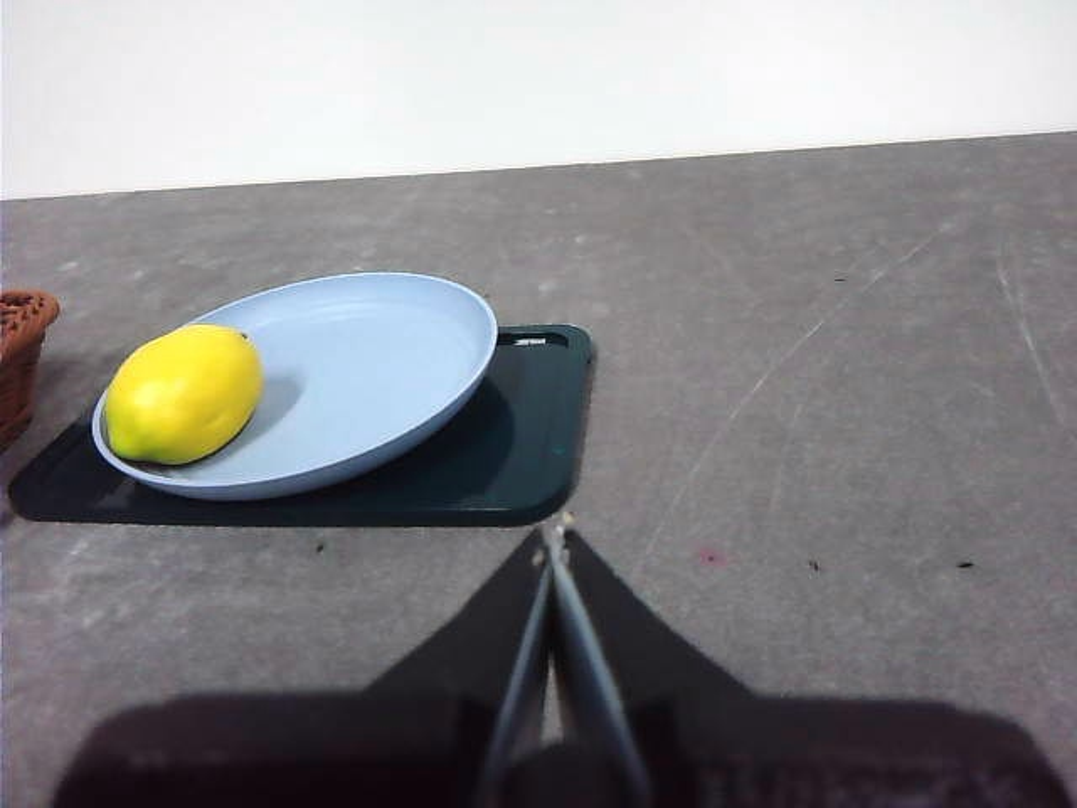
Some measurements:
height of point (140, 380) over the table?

roughly 5.4 cm

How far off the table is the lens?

roughly 21.5 cm

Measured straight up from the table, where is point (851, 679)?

roughly 0.0 cm

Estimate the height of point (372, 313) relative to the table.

roughly 1.8 cm

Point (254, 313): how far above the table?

roughly 2.7 cm

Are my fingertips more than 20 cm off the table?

no

